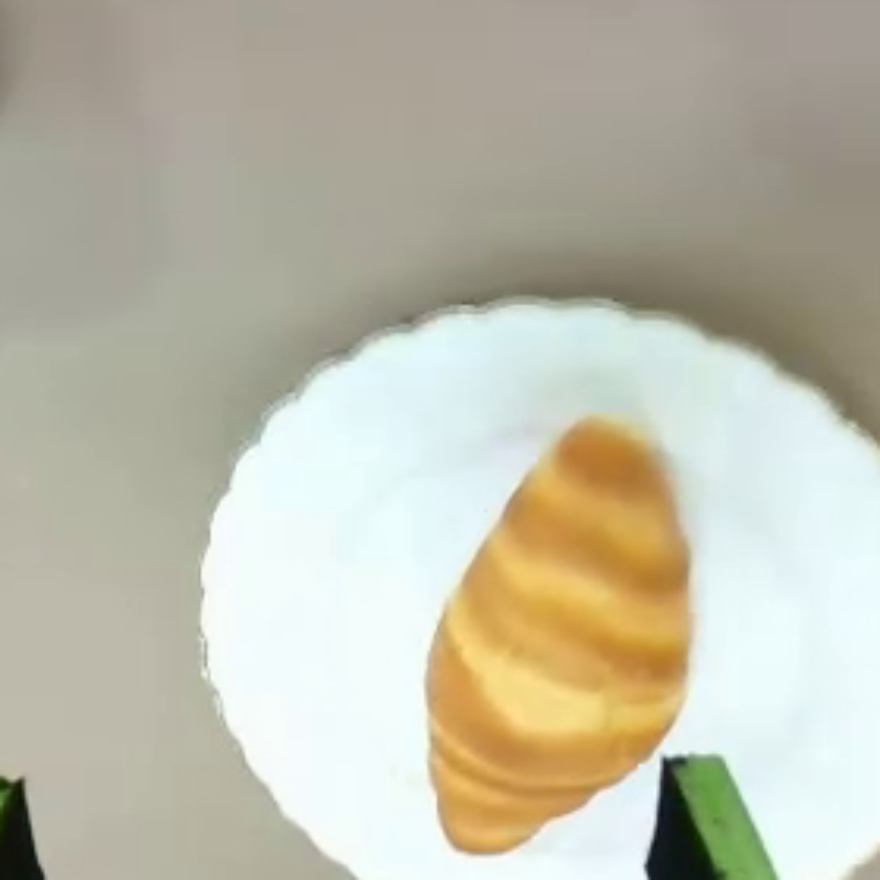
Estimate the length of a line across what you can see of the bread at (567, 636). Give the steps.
Actual span ~ 6.7 cm
Endpoints: (435, 636), (689, 636)
Span in pixels = 689 - 435 = 254 px
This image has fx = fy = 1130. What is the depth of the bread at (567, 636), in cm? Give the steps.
Distance = focal length * actual span / span in pixels = 1130 * 6.7 / 254 = 29.8 cm
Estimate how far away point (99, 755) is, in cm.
41.5
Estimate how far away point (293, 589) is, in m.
0.337
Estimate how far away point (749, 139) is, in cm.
25.0
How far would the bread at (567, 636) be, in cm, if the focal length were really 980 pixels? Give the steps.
Distance = focal length * actual span / span in pixels = 980 * 6.7 / 254 = 25.9 cm
